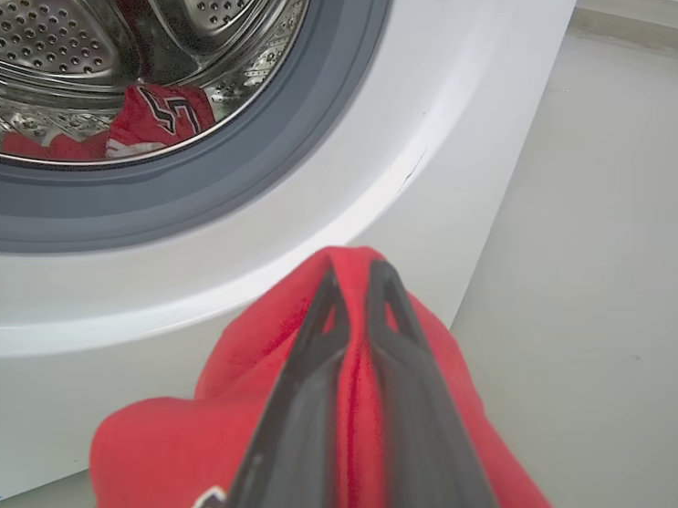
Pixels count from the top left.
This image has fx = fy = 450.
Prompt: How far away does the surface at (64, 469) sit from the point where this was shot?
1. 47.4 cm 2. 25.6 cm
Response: 1

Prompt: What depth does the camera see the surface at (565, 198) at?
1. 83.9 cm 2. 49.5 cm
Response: 1

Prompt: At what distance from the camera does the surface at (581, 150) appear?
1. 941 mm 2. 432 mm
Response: 1

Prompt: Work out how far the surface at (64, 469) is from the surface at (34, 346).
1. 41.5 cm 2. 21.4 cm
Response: 2

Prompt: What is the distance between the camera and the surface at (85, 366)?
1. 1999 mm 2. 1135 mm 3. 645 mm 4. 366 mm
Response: 4

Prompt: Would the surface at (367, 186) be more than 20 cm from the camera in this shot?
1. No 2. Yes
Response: 2

